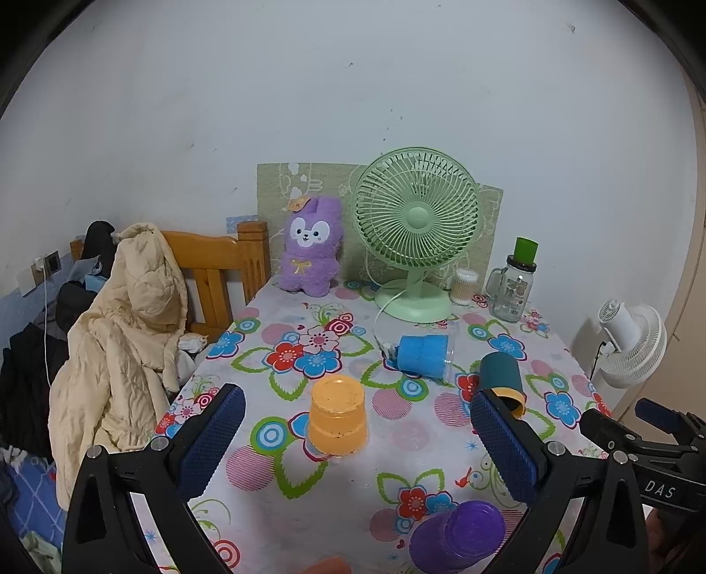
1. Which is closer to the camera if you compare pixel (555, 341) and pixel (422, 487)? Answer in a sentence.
Pretty sure it's pixel (422, 487).
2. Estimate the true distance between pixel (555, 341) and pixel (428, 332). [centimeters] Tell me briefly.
Around 32.2 centimetres.
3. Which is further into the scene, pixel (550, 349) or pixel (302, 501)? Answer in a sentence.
Pixel (550, 349), it's more distant.
